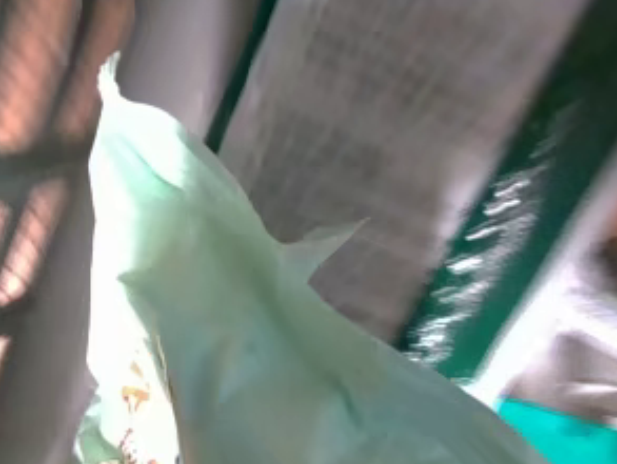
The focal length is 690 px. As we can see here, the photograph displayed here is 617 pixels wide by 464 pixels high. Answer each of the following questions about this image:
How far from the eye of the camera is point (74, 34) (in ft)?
0.54

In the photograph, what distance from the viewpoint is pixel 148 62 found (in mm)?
163

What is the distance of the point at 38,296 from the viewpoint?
182 mm

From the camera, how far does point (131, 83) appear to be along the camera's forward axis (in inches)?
6.46

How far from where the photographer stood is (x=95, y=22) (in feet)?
0.53

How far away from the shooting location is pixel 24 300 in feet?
0.60

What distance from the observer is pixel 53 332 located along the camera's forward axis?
0.18 metres
